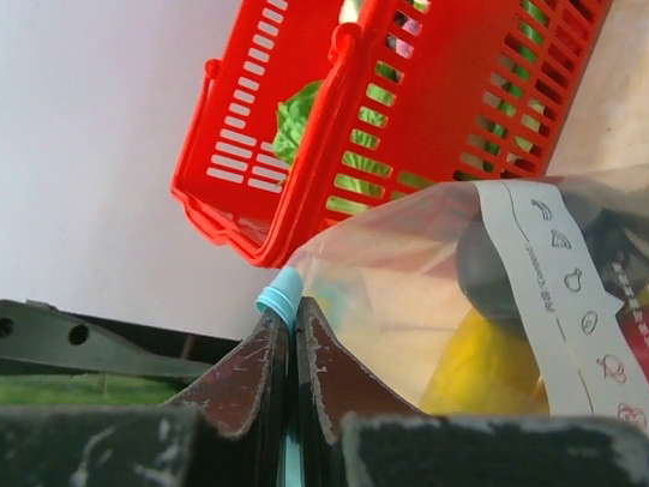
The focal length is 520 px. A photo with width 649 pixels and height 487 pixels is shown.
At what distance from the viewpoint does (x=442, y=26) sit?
0.348m

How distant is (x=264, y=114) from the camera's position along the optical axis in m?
0.602

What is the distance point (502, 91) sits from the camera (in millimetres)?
395

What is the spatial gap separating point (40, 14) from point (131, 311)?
42.4 cm

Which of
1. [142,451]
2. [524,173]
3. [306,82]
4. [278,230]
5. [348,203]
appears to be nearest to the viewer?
[142,451]

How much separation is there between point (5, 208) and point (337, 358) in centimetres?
71.7

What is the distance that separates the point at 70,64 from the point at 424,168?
0.538 meters

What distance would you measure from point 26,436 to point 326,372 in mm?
63

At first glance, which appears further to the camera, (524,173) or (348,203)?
(524,173)

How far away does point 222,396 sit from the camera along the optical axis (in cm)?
7.9

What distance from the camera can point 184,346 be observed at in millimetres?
209

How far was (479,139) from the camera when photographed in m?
0.405

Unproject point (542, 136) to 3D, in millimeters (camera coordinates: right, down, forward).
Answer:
(185, -91, 442)

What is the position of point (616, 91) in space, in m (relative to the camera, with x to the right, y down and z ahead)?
(0.236, -0.123, 0.423)

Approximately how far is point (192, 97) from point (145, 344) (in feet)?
2.025

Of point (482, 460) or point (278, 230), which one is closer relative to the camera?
point (482, 460)

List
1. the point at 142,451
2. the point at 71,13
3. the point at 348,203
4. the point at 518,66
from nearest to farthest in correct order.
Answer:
1. the point at 142,451
2. the point at 348,203
3. the point at 518,66
4. the point at 71,13

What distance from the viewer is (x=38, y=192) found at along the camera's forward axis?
68.6 centimetres

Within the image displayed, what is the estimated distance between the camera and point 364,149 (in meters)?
0.339

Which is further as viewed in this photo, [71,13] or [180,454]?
[71,13]

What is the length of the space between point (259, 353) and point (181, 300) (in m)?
0.745

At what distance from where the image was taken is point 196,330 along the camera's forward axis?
831 millimetres

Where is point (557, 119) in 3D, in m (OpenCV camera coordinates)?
(0.197, -0.105, 0.442)
